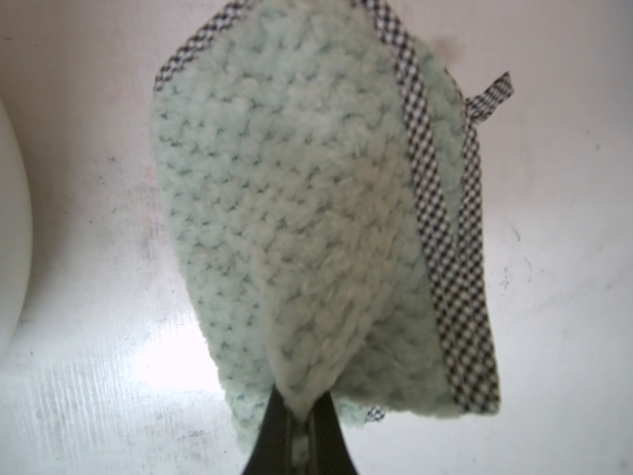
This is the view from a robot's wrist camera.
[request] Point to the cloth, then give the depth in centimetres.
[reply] (283, 185), 9 centimetres
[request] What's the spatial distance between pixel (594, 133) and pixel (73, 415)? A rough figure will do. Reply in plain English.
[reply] Close to 36 centimetres.
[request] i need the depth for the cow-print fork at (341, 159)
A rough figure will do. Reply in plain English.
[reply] I can't see the cow-print fork here.
